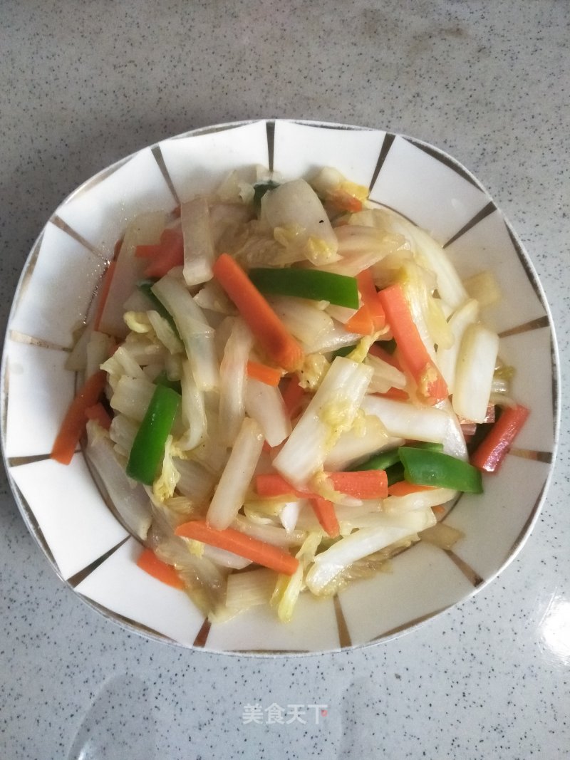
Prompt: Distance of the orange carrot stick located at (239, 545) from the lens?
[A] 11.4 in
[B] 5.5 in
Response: A

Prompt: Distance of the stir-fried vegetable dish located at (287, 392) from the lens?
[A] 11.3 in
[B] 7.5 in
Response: A

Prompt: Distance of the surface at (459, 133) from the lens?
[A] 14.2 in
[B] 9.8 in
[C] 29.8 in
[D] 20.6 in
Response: A

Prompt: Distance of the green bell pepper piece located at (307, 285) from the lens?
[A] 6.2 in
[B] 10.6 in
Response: B

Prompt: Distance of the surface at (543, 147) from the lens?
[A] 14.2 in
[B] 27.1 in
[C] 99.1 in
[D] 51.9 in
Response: A

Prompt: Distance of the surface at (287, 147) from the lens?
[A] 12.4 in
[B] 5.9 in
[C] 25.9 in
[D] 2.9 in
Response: A

